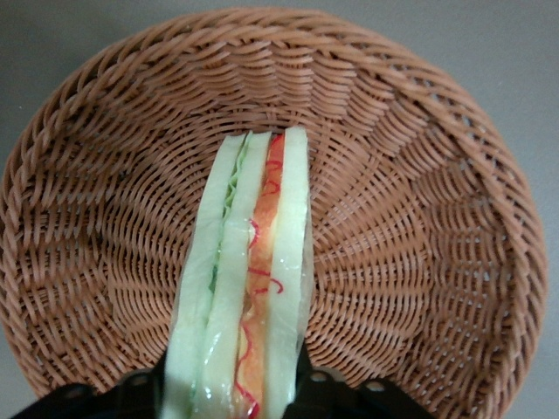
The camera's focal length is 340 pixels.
sandwich (x, y): x=249, y=287
viewer distance to the point at x=248, y=37 (cm): 15.0
basket pixel: x=419, y=218
lens-to-point at x=29, y=119 distance (cm): 22.1
